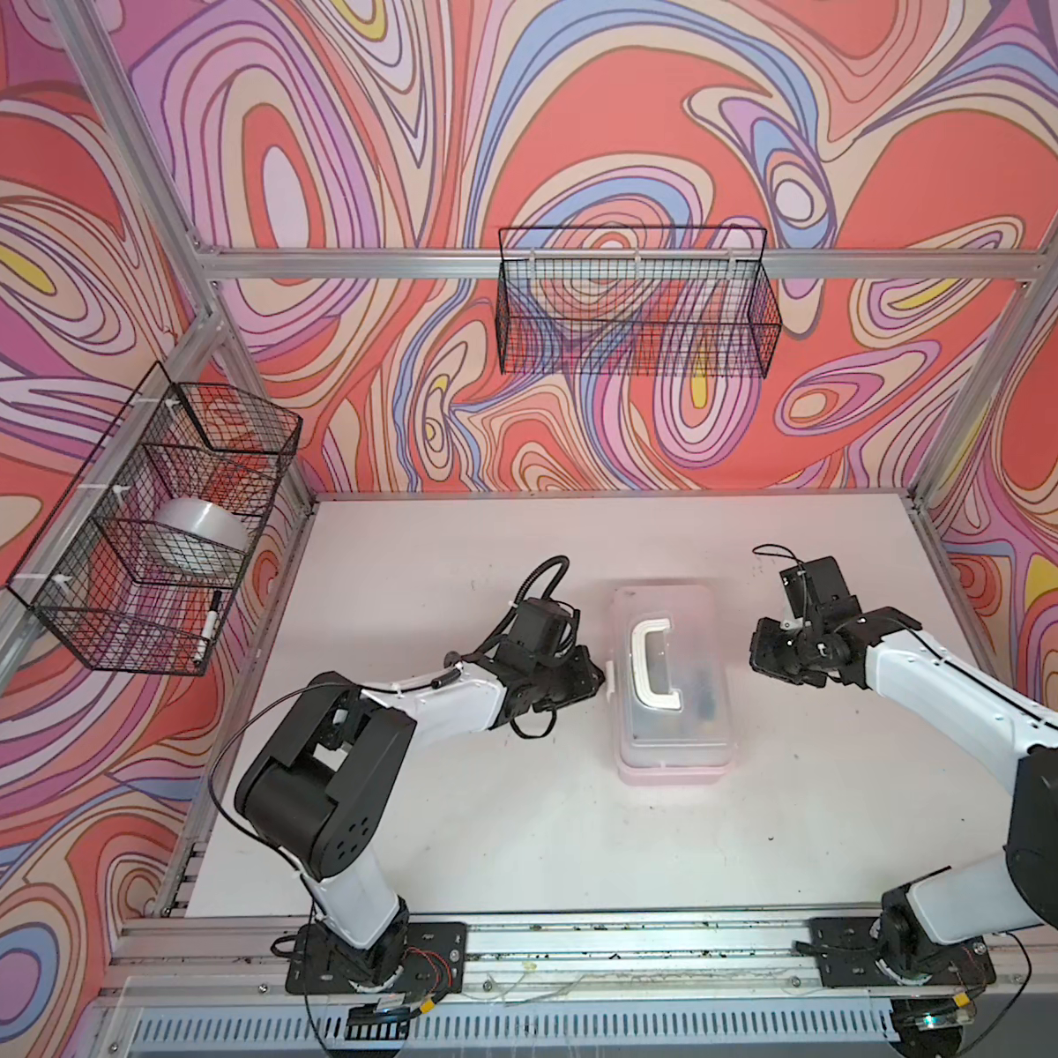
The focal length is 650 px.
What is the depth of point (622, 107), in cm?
80.8
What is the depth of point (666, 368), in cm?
109.0
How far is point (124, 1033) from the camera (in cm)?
70.2
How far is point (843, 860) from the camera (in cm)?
82.8
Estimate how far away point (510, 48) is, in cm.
76.3
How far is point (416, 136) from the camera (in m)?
0.83
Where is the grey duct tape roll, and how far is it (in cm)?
(212, 521), 75.1 cm
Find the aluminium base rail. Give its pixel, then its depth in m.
(562, 980), 0.735 m
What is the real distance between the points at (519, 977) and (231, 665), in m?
0.64
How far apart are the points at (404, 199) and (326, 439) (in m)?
0.46
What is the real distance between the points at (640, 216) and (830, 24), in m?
0.30
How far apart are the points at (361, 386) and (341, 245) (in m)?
0.24
